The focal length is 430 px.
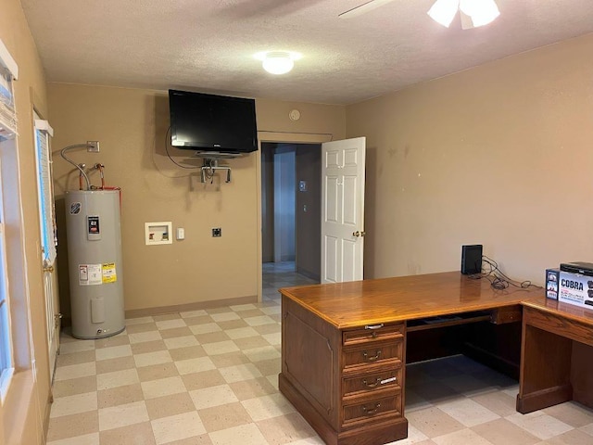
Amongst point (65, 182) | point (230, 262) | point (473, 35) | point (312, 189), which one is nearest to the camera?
point (473, 35)

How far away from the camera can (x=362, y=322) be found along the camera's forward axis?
7.59ft

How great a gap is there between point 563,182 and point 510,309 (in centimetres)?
99

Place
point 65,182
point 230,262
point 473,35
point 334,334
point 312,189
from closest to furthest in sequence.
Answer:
point 334,334, point 473,35, point 65,182, point 230,262, point 312,189

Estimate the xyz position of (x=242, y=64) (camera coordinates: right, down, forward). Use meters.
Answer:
(-0.44, -1.29, 3.51)

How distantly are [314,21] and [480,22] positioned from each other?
989 millimetres

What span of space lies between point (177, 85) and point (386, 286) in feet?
9.28

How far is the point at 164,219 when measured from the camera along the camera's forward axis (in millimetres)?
4695

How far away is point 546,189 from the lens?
3.09m

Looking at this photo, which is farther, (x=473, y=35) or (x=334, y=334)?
(x=473, y=35)

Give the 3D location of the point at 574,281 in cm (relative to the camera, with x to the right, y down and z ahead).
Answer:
(169, 36, 261)

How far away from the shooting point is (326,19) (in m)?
2.55

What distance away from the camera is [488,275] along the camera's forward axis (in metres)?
3.48

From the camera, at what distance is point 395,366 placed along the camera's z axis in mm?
2457

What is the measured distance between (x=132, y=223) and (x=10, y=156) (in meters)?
2.70

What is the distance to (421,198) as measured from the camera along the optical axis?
14.0 ft

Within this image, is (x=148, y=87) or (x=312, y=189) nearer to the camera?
(x=148, y=87)

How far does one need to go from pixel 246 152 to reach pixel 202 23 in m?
2.13

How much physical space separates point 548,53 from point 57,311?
4583mm

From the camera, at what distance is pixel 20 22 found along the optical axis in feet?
7.55

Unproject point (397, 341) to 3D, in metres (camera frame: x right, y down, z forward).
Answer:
(0.58, 0.68, 2.45)

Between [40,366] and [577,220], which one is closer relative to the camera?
[40,366]

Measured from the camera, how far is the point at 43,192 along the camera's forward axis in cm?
305
